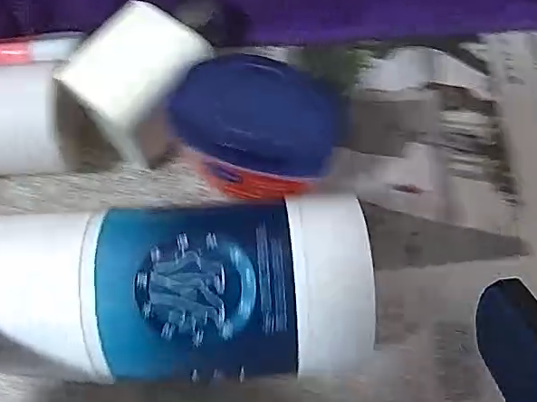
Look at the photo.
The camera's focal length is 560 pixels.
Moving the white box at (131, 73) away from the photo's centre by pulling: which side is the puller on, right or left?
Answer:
left
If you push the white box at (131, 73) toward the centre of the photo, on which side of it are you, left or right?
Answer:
left
